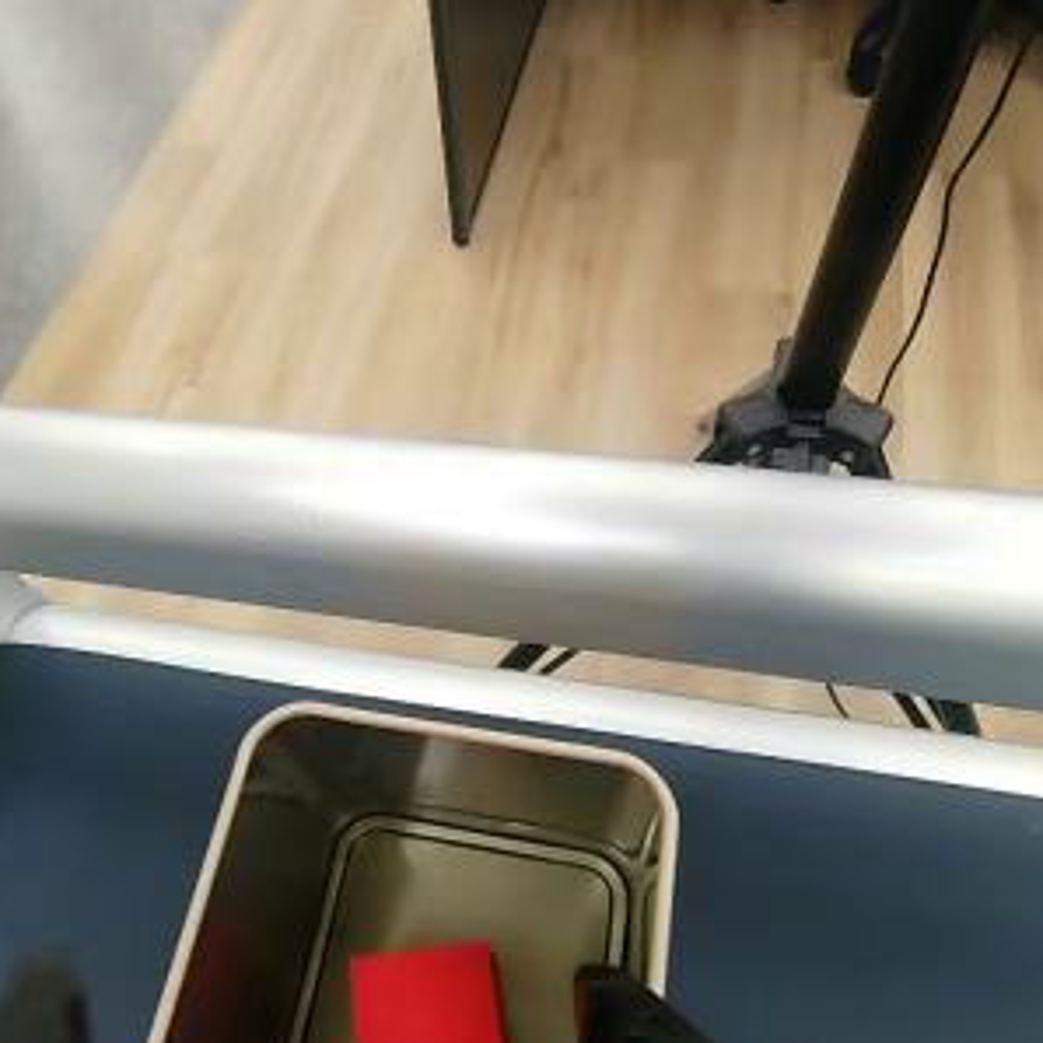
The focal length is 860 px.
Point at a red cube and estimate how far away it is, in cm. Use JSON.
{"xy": [428, 1030], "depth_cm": 17.4}
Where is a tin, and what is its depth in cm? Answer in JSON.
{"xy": [232, 855], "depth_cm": 14.9}
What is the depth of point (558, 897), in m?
0.191
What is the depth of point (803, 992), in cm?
18.6
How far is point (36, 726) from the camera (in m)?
0.220
